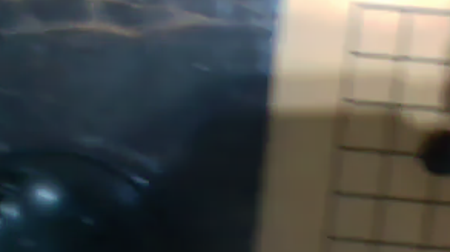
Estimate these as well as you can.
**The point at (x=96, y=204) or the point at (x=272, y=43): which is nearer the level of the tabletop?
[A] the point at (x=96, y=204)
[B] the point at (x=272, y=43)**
B

